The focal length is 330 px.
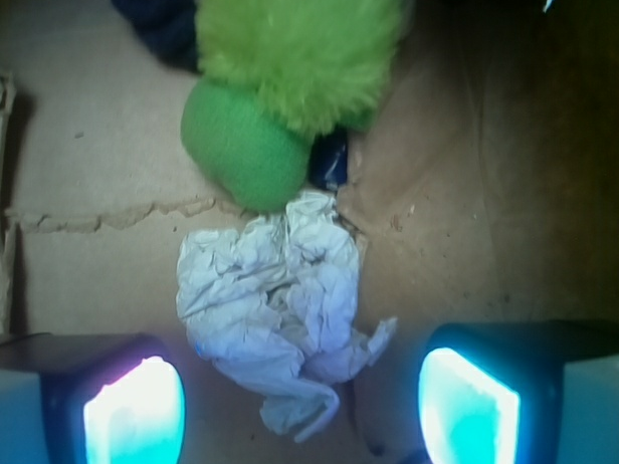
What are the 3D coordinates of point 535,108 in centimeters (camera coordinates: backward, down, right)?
(-11.2, -4.2, 7.7)

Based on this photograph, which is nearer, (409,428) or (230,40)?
(230,40)

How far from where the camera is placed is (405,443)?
10.8 cm

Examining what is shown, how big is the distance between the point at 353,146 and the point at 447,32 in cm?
5.4

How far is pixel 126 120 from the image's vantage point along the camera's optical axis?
0.103 meters

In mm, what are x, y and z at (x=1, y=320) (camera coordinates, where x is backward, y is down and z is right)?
(-85, 26, -90)

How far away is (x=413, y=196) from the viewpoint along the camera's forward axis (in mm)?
116

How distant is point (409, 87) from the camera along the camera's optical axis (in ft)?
0.374

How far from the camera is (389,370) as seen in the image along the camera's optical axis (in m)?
0.110

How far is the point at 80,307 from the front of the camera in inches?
3.61

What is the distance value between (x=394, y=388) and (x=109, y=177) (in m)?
0.115

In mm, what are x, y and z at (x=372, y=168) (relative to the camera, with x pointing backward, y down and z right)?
(-111, -21, 21)

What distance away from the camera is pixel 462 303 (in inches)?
4.70

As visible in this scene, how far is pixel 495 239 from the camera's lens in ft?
0.390

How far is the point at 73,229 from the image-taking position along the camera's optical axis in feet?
0.308

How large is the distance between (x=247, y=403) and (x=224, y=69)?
0.305ft

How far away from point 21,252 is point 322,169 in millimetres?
94

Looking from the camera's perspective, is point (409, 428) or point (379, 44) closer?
point (379, 44)

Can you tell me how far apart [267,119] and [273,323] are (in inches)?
1.86

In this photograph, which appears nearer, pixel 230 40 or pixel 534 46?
pixel 230 40

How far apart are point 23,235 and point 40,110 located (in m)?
0.041
